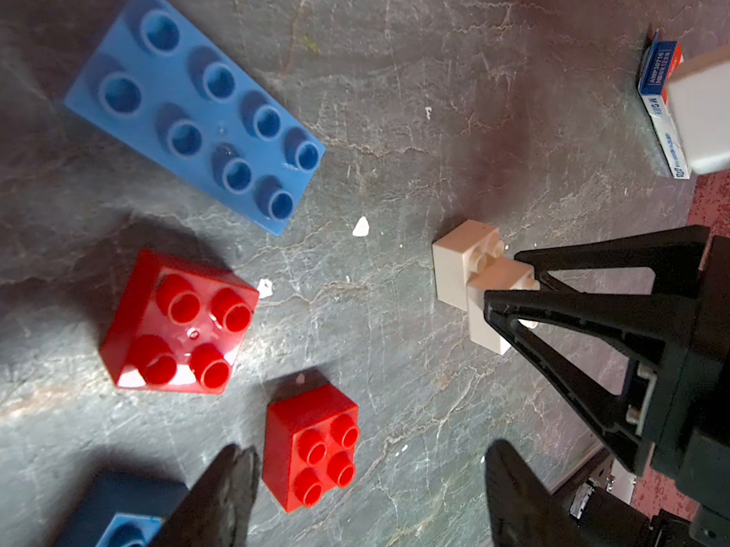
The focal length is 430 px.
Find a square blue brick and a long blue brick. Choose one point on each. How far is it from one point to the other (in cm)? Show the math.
Square blue brick: at (111, 542), depth ≈ 11.5 cm
Long blue brick: at (195, 108), depth ≈ 10.9 cm
Gap across the image ≈ 11.1 cm
Depth gap = 11.5 − 10.9 = 0.6 cm
Distance = √(gap across the image² + depth gap²) = √(11.1² + 0.6²) = 11.1 cm
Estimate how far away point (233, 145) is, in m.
0.118
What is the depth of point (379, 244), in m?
0.190
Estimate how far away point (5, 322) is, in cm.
10.6
